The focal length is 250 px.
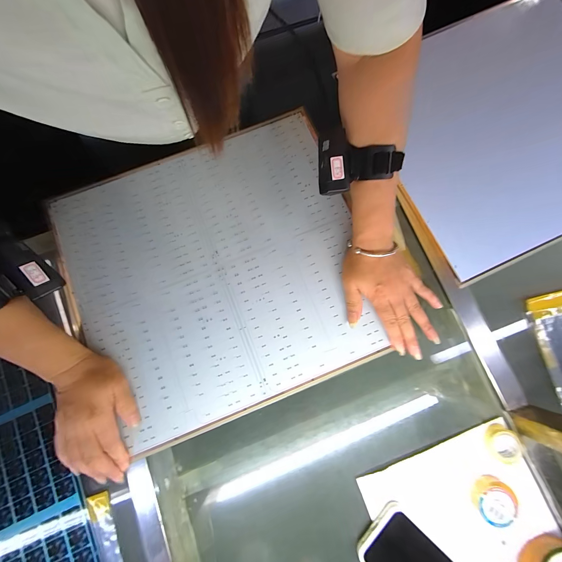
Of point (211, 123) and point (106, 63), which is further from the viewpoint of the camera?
point (211, 123)

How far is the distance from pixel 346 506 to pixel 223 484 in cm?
16.3

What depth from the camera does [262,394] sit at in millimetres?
344

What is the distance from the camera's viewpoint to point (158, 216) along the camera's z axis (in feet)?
1.285

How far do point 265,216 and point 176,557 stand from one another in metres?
0.468

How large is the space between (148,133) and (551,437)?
0.602 meters

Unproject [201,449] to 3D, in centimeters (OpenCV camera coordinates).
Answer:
(-10.8, 23.0, 34.1)

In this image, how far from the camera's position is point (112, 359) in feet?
1.163

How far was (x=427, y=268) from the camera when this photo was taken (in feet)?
1.241

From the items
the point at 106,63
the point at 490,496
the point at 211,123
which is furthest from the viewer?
the point at 490,496

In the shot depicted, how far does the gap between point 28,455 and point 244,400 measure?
11.92 inches

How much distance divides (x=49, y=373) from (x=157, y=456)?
0.173 metres

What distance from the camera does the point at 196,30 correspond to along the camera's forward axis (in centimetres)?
16.5

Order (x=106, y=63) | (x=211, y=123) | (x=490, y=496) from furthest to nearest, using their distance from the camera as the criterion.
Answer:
(x=490, y=496) → (x=211, y=123) → (x=106, y=63)

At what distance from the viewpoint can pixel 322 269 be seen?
376mm

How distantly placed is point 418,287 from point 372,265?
8.3 cm

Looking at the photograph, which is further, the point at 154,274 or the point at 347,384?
the point at 154,274

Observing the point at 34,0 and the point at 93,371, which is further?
the point at 93,371

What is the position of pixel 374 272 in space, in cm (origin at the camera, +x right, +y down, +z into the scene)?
(12.5, -1.1, 33.3)

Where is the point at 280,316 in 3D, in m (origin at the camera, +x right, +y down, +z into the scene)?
(-0.001, 0.052, 0.363)

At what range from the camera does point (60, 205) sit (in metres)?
0.403

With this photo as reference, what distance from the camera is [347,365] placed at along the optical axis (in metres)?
0.351

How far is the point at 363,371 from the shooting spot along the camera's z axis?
1.135ft
